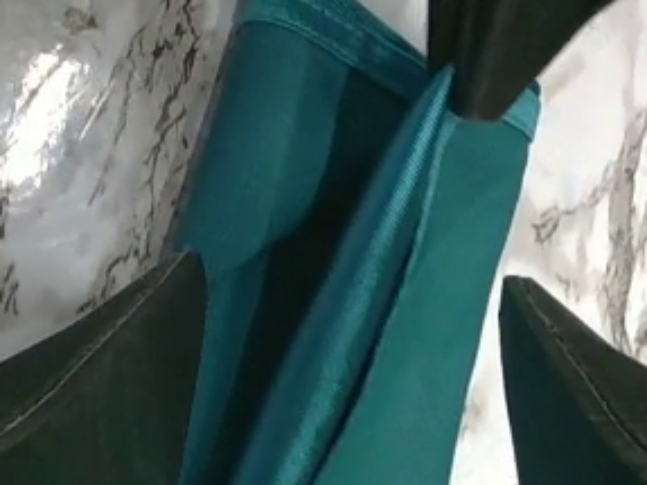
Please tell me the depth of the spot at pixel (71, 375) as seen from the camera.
About 0.100 m

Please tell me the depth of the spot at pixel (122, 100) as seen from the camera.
About 0.172 m

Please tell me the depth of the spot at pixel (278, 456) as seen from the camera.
About 0.167 m

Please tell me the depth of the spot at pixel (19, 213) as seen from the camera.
About 0.161 m

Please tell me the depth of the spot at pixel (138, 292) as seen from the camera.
About 0.133 m

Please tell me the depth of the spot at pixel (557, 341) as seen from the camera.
About 0.108 m

